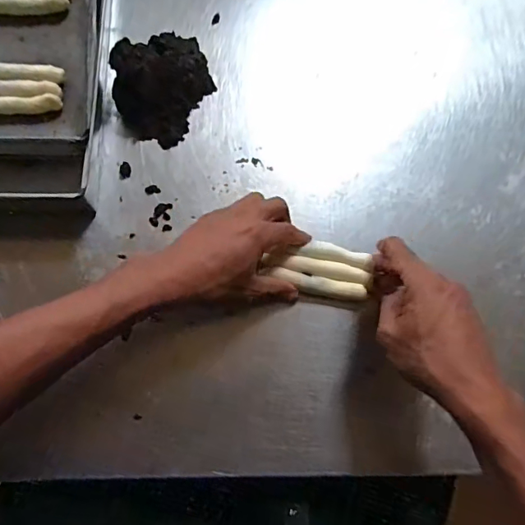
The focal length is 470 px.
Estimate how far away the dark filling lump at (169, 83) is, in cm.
49.2
